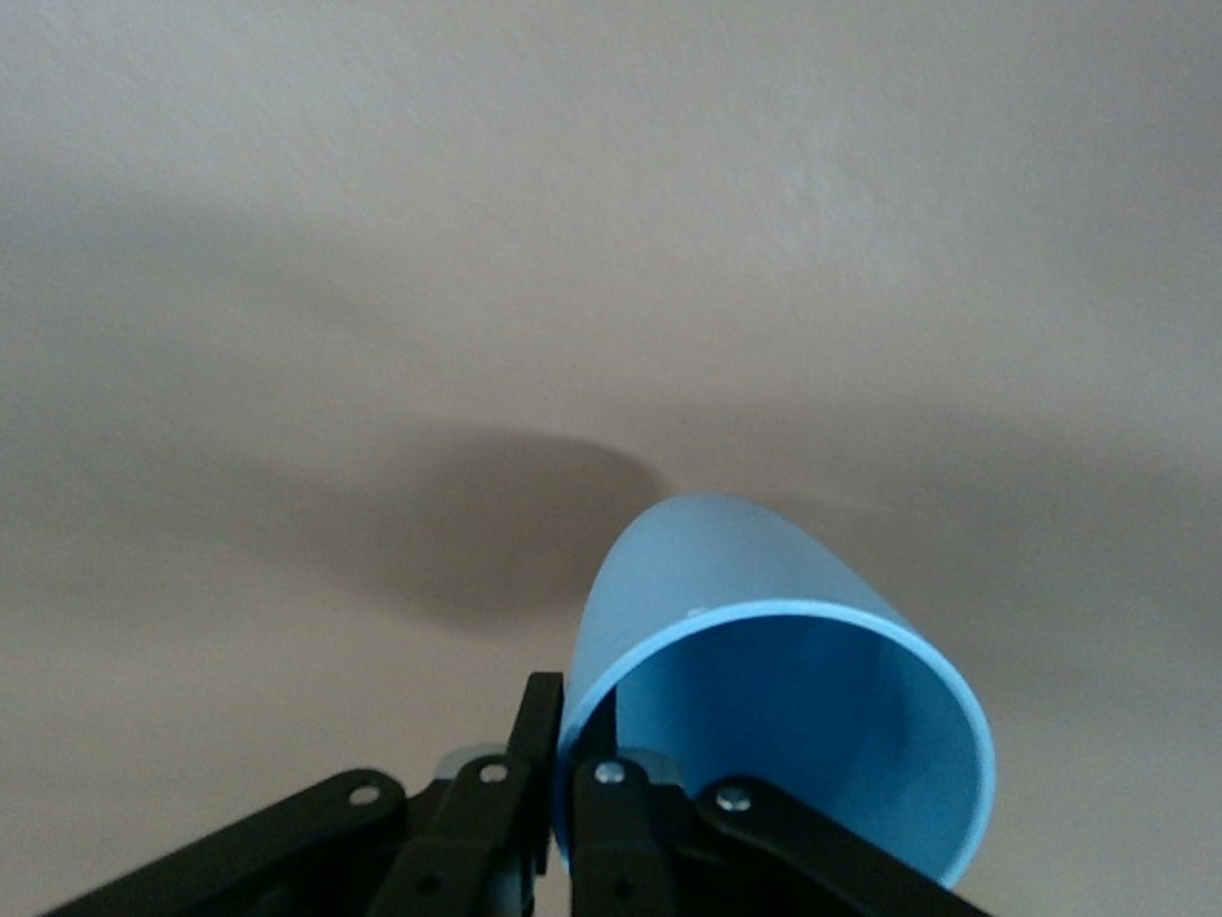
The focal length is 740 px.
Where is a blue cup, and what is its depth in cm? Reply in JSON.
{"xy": [753, 660], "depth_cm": 22.3}
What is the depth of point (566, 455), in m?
0.267
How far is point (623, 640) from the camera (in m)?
0.125
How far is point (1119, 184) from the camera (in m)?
0.254
